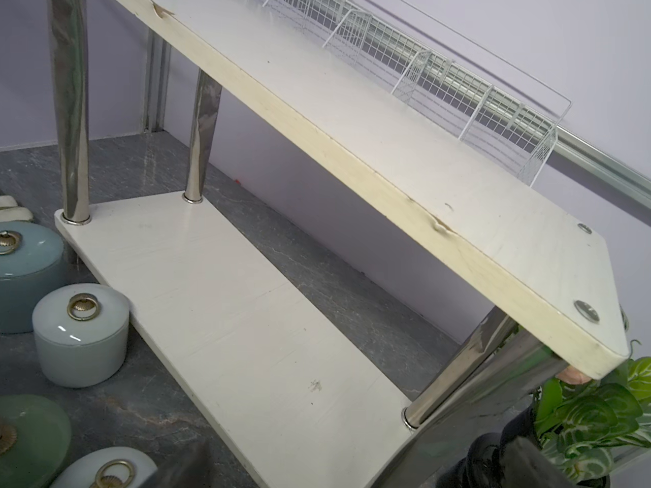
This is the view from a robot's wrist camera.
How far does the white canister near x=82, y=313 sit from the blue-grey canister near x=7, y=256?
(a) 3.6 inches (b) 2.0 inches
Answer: a
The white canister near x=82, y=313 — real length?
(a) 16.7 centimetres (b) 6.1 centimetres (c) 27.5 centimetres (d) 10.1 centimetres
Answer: d
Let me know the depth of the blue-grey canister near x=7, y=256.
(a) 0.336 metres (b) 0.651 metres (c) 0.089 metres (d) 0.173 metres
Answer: a
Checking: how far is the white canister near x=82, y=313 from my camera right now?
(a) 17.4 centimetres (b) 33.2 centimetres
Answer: b
